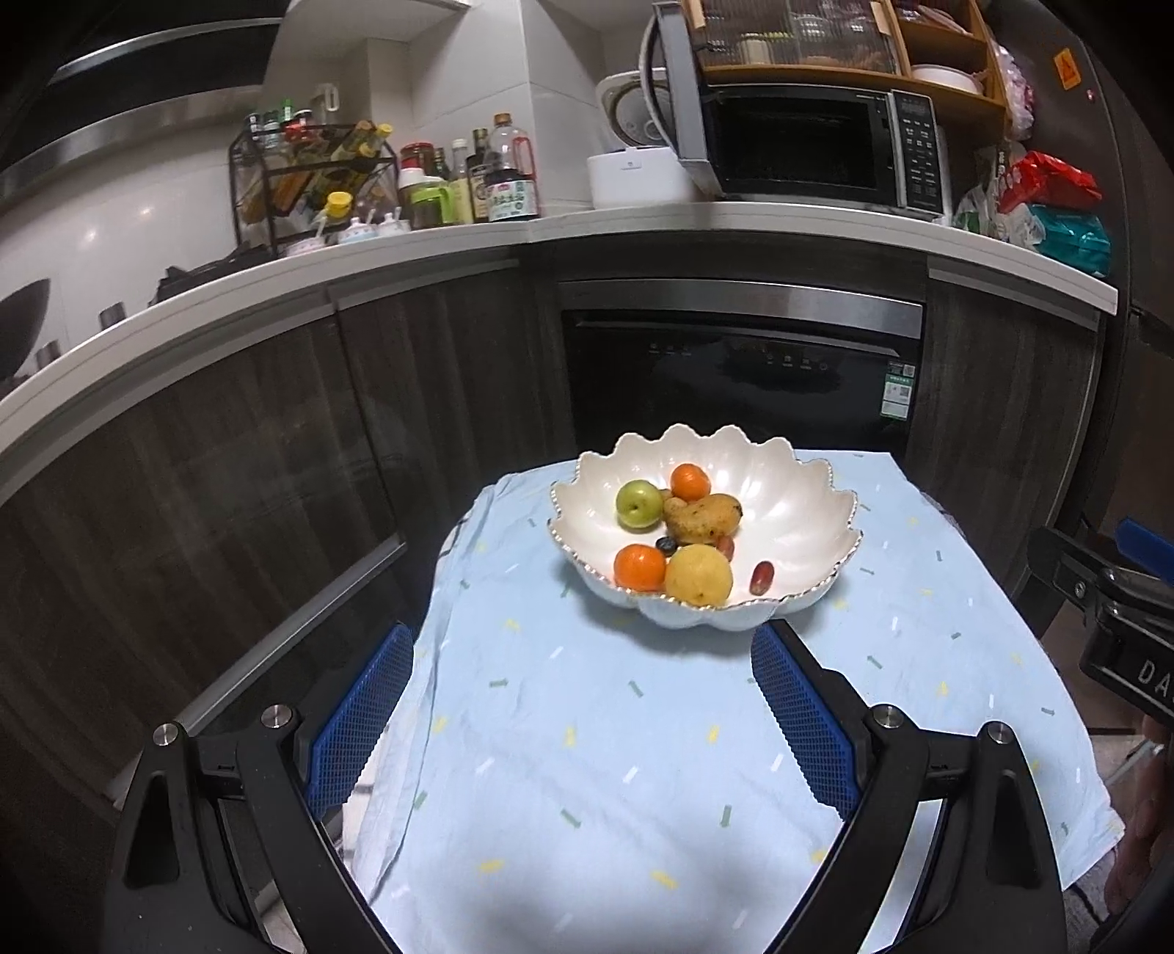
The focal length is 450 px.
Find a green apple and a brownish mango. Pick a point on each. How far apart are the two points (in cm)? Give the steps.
Green apple: at (639, 505), depth ≈ 43.5 cm
Brownish mango: at (703, 518), depth ≈ 41.0 cm
Offset across the image ≈ 5.8 cm
Depth offset = 43.5 - 41.0 = 2.5 cm
Distance = sqrt(offset across the image^2 + depth offset^2) = sqrt(5.8^2 + 2.5^2) = 6.3 cm
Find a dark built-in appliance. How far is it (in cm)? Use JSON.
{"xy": [742, 375], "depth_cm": 64.1}
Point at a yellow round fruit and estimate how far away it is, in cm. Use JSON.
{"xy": [699, 574], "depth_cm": 32.4}
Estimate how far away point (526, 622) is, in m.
0.37
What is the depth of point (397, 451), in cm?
56.7
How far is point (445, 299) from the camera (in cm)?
57.3
